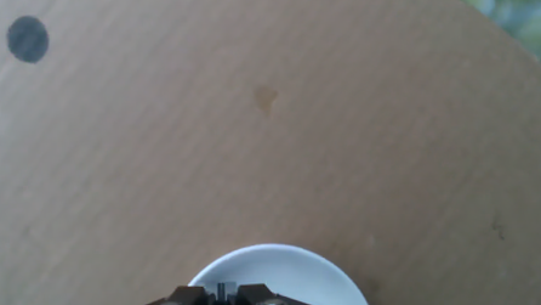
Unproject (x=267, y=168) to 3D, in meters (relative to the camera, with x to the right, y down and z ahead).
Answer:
(-0.002, 0.008, 0.279)

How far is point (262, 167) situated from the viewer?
279 mm

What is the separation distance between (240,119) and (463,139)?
115mm

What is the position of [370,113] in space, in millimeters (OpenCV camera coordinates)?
(51, -20, 284)

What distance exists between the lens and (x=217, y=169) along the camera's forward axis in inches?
10.88

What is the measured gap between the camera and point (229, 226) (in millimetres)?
278

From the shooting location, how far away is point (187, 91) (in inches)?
10.80

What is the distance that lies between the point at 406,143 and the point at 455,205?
4.0 cm

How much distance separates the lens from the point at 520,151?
29.3 cm

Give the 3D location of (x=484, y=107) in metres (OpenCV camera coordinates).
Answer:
(0.110, -0.023, 0.291)

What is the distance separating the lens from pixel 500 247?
0.292m

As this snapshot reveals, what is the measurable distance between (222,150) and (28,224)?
0.341 ft

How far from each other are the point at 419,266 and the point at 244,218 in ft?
0.303

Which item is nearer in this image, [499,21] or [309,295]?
[309,295]

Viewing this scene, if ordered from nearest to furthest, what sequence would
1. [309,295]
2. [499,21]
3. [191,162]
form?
1. [309,295]
2. [191,162]
3. [499,21]

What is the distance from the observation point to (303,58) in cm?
28.0

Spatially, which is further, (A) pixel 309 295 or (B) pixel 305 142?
(B) pixel 305 142

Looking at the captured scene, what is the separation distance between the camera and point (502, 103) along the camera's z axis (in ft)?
0.960

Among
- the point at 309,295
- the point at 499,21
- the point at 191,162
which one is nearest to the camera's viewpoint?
the point at 309,295

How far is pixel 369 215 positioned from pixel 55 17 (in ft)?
0.614

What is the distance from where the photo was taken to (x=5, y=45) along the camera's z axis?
10.43 inches

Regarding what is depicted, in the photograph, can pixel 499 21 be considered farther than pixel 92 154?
Yes
